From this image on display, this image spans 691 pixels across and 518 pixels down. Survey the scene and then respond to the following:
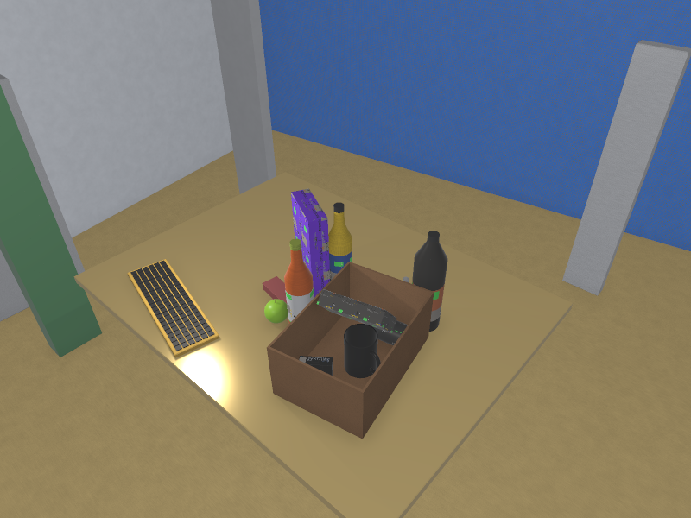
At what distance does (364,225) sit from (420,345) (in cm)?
63.1

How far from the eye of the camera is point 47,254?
2.420 meters

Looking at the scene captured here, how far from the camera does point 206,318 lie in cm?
154.6

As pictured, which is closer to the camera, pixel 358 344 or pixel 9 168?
pixel 358 344

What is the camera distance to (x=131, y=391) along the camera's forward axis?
2.523 meters

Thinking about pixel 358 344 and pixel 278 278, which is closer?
pixel 358 344

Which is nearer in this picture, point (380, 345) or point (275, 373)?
point (275, 373)

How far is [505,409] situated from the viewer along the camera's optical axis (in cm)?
242.0

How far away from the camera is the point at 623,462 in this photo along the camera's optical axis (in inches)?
86.87

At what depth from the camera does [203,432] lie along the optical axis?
2338 mm

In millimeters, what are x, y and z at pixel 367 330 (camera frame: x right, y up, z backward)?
(57, -186, -1381)

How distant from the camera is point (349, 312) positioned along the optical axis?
4.288 ft

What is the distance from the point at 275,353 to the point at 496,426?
1.487 meters

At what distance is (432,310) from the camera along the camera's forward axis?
1.461 metres

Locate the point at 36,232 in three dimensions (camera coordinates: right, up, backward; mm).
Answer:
(-1367, 117, -2344)

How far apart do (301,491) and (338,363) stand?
3.184ft

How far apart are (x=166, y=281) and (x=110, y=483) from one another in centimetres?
104.5
